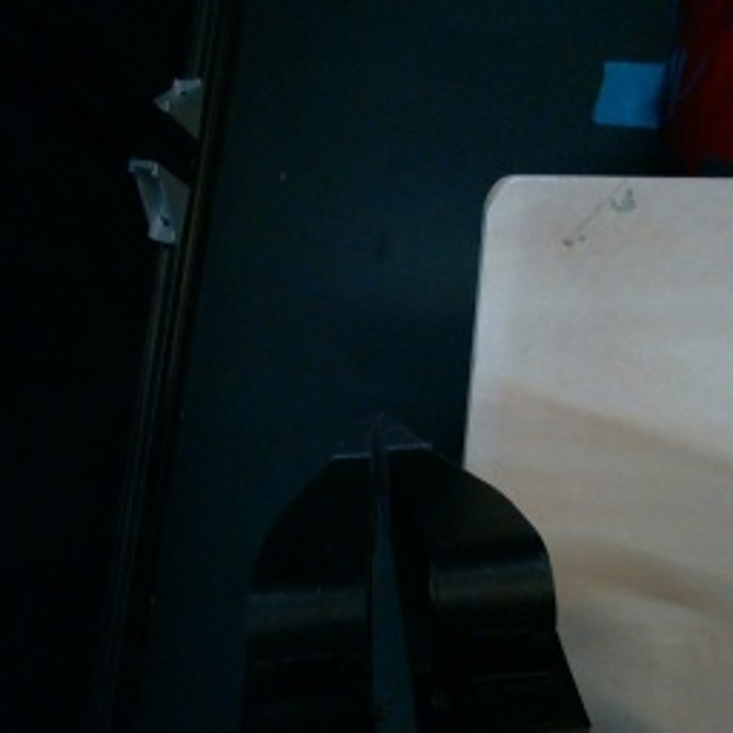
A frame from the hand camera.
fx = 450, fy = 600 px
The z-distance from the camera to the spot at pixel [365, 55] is 31.0 centimeters.
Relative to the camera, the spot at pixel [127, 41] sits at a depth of 27.8 centimeters.
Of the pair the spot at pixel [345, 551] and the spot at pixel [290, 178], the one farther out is the spot at pixel [290, 178].
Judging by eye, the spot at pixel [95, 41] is 26.0 centimeters from the camera.
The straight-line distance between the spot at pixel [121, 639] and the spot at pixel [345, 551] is 31.7 centimeters.
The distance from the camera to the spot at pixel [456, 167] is 29.1 centimeters.
